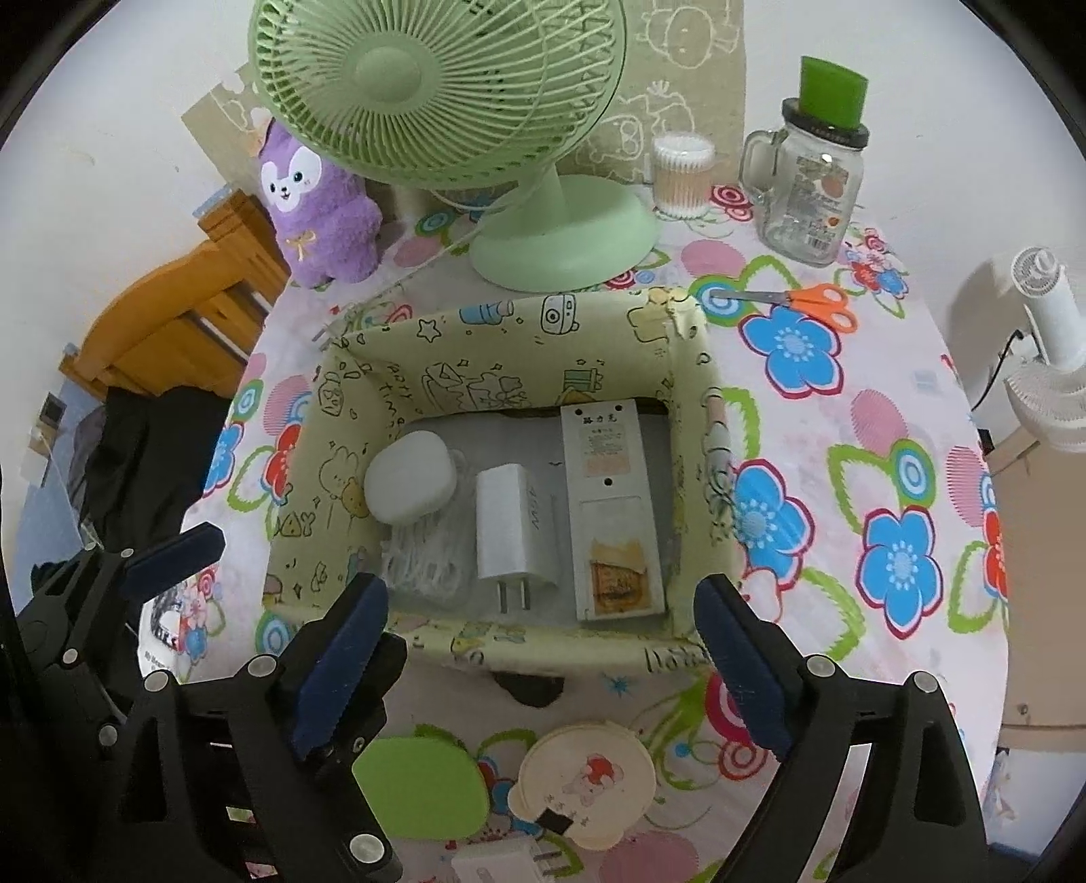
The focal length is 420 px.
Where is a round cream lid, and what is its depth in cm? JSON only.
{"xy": [584, 782], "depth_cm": 17.3}
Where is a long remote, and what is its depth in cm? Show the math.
Position in the image: (611, 517)
Endpoints: (568, 514), (653, 506)
Size in the image = sqrt((653 - 568)**2 + (514 - 506)**2) = 85 px
Real size ~ 4.3 cm
Depth = focal length * real size / size in the image = 420 * 4.3 / 85 = 21.2 cm
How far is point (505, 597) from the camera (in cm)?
21.3
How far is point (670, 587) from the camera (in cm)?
19.0
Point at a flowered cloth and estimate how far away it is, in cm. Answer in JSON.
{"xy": [849, 422], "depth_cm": 22.4}
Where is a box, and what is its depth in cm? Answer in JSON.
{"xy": [476, 642], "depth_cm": 13.3}
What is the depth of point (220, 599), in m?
0.27
